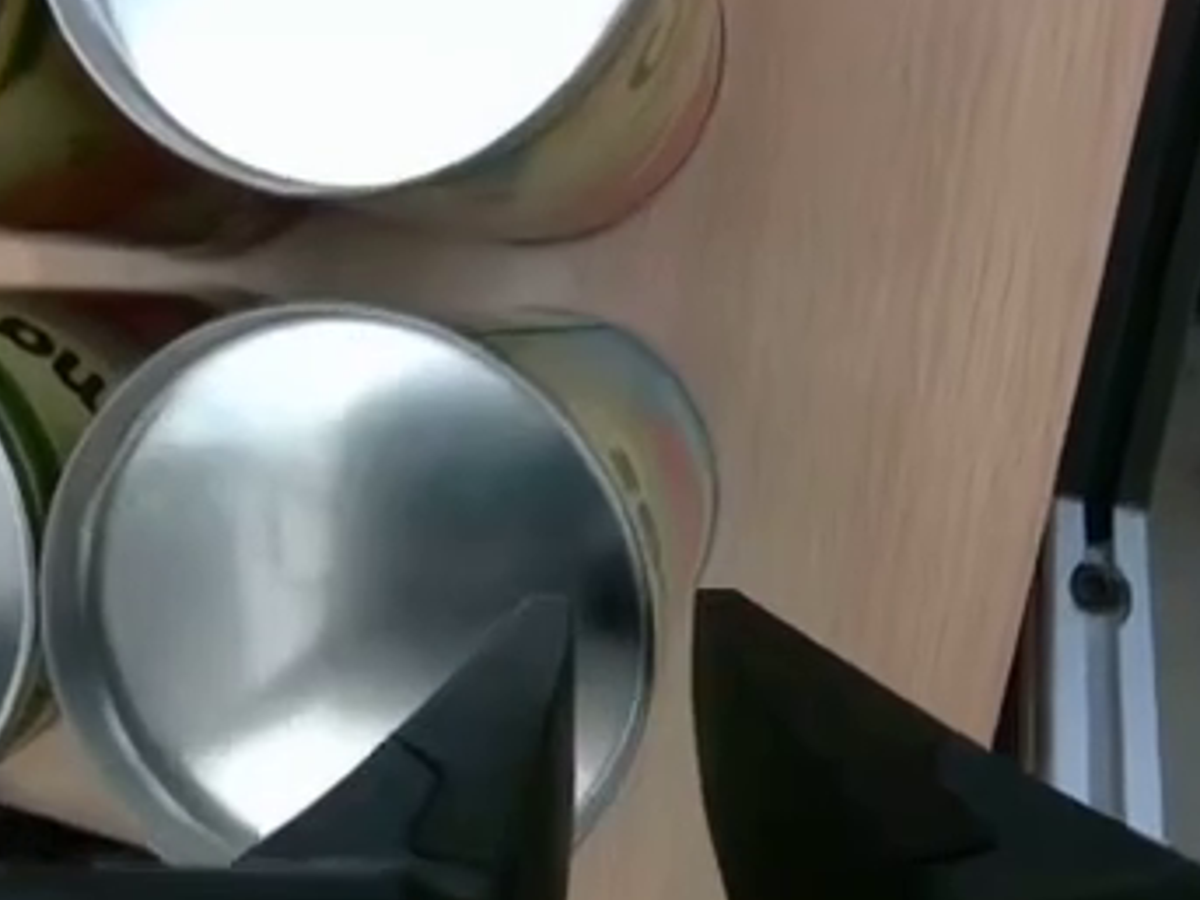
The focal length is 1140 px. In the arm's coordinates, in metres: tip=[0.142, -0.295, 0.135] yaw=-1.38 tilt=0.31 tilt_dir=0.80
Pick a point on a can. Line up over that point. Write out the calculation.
Can: at (390, 12)
Where the gripper would land: (626, 642)
Offset right in the picture ≈ -0.022 m
Offset up in the picture ≈ 0.060 m
Picture right, in the arm's axes = (cos(yaw), sin(yaw)) = (cos(-1.38), sin(-1.38)) = (0.190, -0.982)
Picture up, in the arm's axes = (-sin(yaw), cos(yaw)) = (0.982, 0.190)
Move = offset right × picture right + offset up × picture up = -0.022 × (0.190, -0.982) + 0.060 × (0.982, 0.190) = (0.055, 0.033) m
Target = tip + move = (0.142, -0.295) + (0.055, 0.033) = (0.197, -0.262) m
Length of the move = √(0.055² + 0.033²) = 0.064 m
Lined up before the move (within 0.02 m)? 0.064 ≥ 0.02, so no
